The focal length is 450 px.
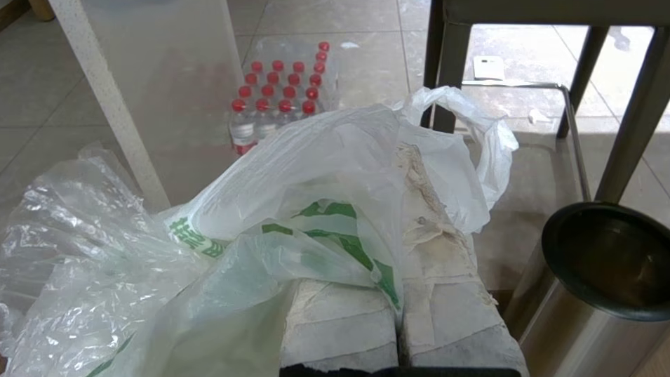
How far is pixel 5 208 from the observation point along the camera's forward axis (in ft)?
4.013

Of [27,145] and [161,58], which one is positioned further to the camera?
[27,145]

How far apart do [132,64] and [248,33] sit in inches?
50.47

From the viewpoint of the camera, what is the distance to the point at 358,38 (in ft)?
5.992

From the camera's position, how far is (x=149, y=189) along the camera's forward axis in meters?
0.800

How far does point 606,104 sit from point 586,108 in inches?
3.05

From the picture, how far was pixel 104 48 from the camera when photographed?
2.099ft

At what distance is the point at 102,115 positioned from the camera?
1512 millimetres

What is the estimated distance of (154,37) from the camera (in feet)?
2.617

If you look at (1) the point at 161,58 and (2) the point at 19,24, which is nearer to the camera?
(1) the point at 161,58

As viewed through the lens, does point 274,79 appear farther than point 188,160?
Yes

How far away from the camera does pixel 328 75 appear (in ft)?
4.370

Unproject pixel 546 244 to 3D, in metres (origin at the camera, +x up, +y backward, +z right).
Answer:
(-0.084, -0.674, 0.316)

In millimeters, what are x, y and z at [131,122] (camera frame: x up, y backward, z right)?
(104, -713, -322)

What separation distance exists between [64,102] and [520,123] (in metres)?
1.545

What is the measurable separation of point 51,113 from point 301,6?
1.139m

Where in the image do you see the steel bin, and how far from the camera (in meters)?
(600, 298), 0.611 meters

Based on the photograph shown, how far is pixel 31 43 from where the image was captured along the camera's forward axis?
1.953 m
